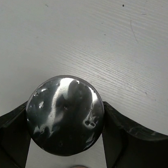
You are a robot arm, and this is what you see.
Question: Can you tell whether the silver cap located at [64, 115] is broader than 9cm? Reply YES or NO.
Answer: NO

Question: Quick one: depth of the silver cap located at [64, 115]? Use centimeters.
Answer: around 11.6cm

